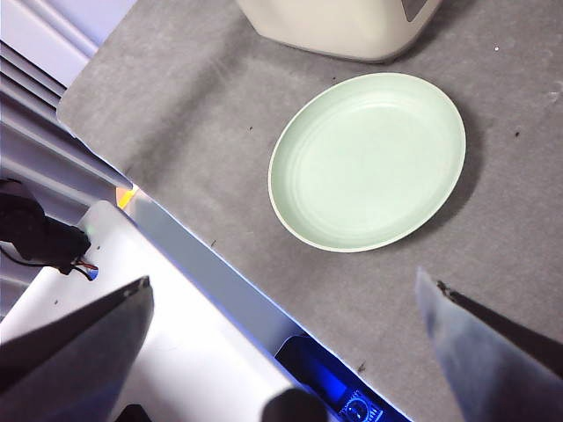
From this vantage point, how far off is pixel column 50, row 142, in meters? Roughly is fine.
~1.45 m.

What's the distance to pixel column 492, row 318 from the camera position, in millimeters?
~102 mm.

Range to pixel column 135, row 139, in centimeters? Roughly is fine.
~62 cm.

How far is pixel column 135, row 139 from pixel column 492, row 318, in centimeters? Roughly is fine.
~61 cm.

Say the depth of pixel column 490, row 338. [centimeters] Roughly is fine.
~9 cm.

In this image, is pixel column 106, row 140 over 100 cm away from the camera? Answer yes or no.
No.

